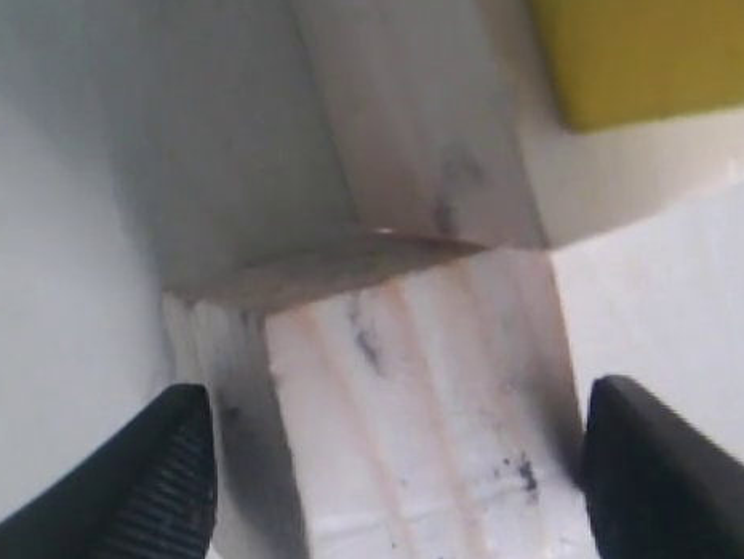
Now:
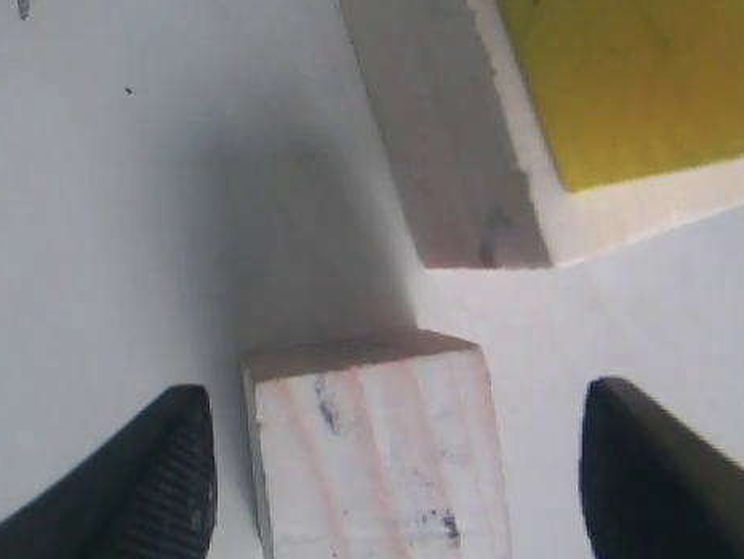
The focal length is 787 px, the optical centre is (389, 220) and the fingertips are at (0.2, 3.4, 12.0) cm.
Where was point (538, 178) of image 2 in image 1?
[529, 110]
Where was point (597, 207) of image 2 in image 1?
[609, 157]
